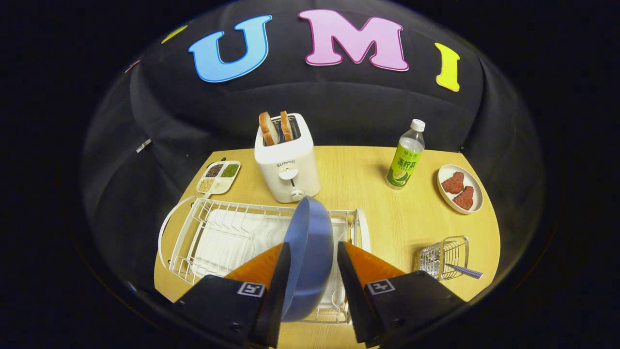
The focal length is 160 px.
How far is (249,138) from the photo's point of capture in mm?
560

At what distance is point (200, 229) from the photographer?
12.90 inches

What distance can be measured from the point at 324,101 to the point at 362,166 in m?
0.27

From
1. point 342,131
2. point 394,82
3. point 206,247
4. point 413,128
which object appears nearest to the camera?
point 413,128

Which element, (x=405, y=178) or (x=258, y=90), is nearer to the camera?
(x=405, y=178)

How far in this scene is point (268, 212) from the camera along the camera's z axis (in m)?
0.36

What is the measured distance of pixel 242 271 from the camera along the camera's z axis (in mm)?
85

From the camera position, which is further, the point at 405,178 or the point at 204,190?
the point at 204,190

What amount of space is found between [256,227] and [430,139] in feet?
2.55

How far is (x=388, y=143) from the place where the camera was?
584 mm

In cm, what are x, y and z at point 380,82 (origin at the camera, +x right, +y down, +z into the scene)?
(21.3, -36.3, 37.9)

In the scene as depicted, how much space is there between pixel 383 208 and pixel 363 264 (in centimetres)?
28.8

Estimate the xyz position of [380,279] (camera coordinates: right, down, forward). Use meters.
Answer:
(0.041, 0.070, 0.073)

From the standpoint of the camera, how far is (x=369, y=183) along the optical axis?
414 mm

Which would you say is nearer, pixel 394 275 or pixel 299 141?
pixel 394 275

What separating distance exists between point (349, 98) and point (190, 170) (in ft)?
2.83

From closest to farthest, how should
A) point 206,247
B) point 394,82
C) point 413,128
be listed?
1. point 413,128
2. point 206,247
3. point 394,82

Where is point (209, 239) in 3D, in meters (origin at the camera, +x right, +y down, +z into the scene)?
(-0.264, 0.168, 0.311)

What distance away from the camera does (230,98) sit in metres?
0.41

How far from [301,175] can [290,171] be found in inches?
1.26

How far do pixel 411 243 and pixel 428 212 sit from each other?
4.46 inches

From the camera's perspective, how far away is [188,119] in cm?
45.3

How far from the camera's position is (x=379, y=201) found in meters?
0.37
